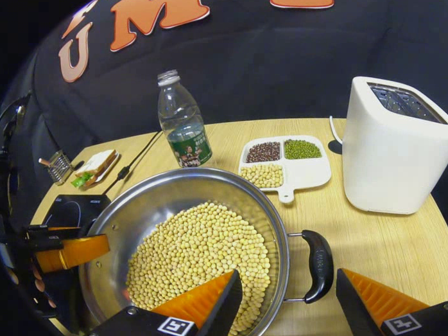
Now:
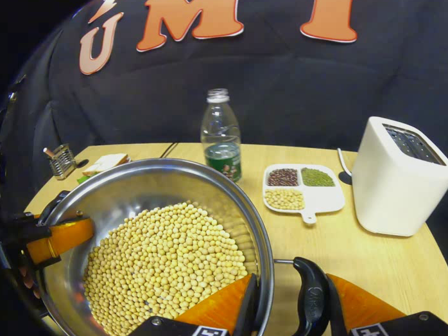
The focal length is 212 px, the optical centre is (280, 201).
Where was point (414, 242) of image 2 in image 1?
[417, 220]
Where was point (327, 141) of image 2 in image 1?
[316, 109]
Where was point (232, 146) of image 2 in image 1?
[194, 126]
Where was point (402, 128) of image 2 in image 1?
[393, 86]
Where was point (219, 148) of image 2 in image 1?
[183, 130]
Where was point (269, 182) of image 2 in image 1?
[248, 158]
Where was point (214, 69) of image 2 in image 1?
[186, 53]
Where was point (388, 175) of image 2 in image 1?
[376, 140]
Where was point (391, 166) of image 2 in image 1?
[378, 129]
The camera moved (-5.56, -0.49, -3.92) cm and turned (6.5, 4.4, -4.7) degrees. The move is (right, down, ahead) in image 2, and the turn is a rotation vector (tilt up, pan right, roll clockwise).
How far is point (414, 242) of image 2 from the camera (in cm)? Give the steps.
Match in image 1: (417, 220)
Lens distortion: too large to triangulate
Depth ≈ 28.6 cm
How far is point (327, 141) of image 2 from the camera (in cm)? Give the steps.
Match in image 1: (316, 109)
Lens distortion: too large to triangulate
Depth ≈ 60.6 cm
